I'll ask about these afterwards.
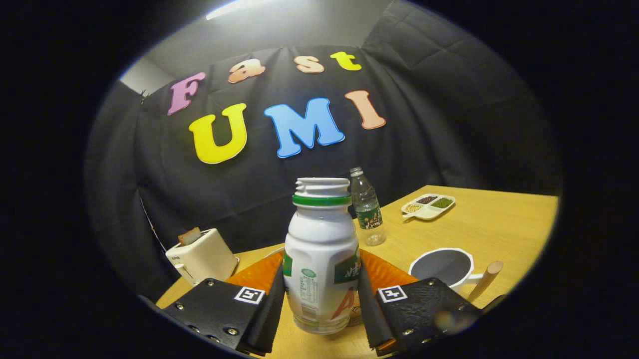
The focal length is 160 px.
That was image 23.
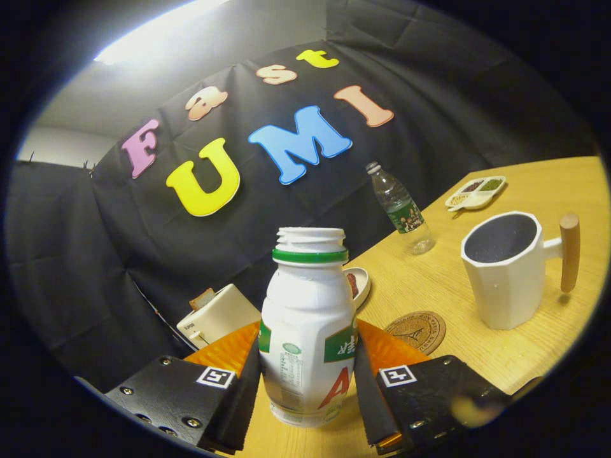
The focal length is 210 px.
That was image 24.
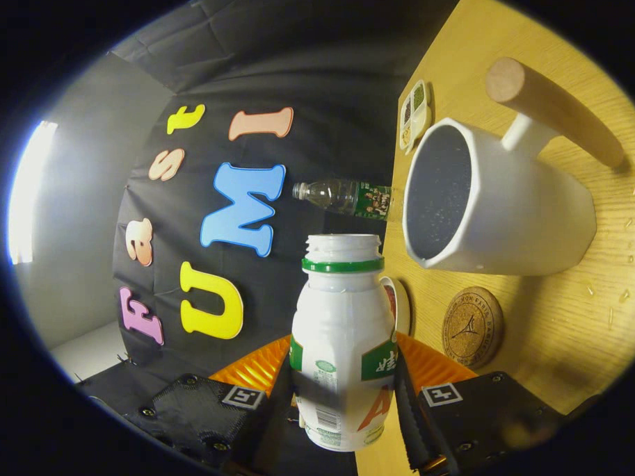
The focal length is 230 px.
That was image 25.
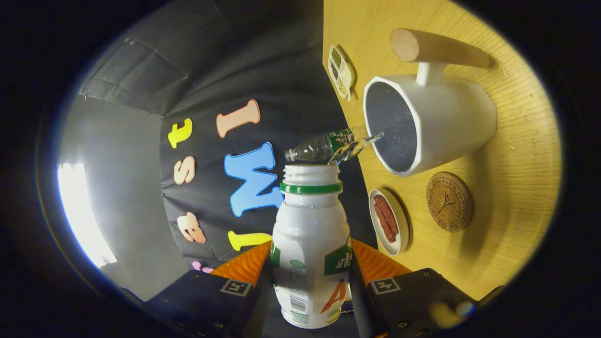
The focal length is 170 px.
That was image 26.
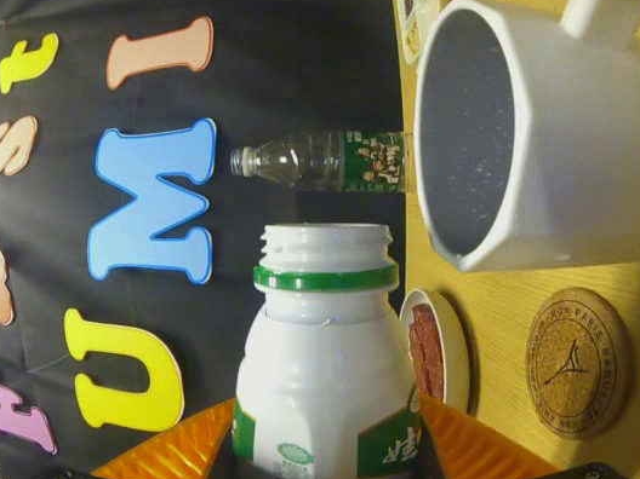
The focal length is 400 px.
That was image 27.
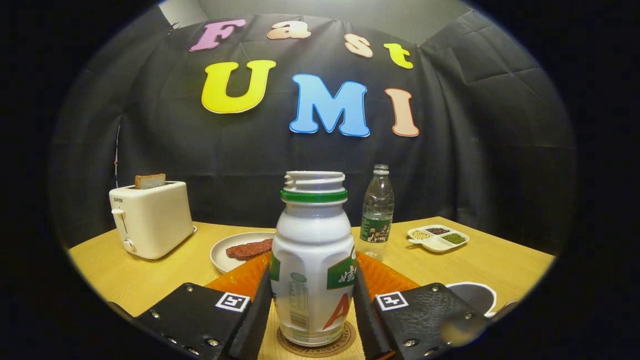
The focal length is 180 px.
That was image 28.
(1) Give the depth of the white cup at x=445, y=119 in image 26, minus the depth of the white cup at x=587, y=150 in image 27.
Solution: 2.1 cm
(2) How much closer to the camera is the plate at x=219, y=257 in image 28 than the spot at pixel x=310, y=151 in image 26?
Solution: 12.1 cm
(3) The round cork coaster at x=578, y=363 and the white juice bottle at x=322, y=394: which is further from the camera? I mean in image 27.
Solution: the round cork coaster
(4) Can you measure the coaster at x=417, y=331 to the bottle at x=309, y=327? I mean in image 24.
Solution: about 18.3 cm
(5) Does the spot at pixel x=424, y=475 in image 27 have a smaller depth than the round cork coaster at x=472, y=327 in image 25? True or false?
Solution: true
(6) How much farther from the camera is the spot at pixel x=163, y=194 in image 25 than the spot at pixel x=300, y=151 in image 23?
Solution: 11.4 cm
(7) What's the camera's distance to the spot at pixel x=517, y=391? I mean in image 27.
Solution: about 23.4 cm
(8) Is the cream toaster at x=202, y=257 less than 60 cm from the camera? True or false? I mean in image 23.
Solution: true
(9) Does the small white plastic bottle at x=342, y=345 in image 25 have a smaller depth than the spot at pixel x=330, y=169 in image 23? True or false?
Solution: true
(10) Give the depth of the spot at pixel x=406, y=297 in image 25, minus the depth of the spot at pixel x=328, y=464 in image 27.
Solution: 24.8 cm
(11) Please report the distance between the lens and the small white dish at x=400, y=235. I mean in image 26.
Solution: about 30.6 cm
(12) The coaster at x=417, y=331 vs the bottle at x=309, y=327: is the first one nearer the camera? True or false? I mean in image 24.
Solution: false
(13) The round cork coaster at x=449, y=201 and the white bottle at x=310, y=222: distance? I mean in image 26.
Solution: about 20.2 cm
